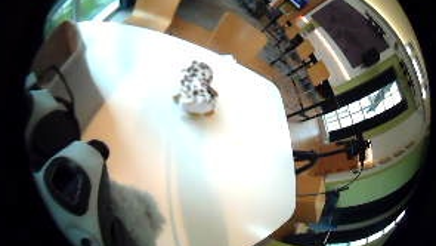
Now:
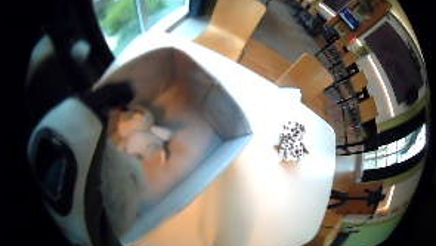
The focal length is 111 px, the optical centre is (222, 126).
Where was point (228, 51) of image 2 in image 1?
[151, 28]
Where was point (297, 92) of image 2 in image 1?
[230, 58]
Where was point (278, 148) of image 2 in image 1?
[177, 98]
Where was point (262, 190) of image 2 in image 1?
[163, 157]
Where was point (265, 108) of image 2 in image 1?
[161, 59]
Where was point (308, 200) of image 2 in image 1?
[255, 166]
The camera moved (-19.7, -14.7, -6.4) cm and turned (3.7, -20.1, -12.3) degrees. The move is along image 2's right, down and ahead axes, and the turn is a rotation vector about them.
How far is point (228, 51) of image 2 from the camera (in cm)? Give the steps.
Same point in image 1: (151, 28)
Lens distortion: too large to triangulate
Depth by eye ≈ 79.9 cm
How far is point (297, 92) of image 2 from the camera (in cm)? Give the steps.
Same point in image 1: (230, 58)
Lens distortion: too large to triangulate
Depth by eye ≈ 79.4 cm
